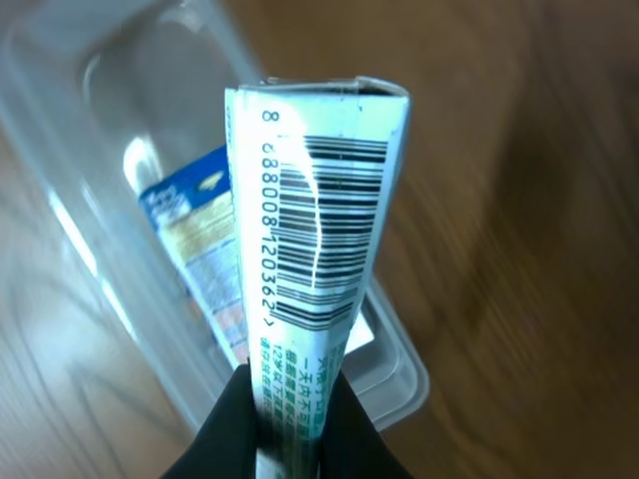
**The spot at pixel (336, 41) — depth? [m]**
0.315 meters

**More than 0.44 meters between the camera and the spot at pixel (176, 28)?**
no

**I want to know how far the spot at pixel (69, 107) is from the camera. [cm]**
31.2 centimeters

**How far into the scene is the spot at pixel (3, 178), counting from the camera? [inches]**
12.5 inches

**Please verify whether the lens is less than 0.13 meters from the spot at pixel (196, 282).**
no

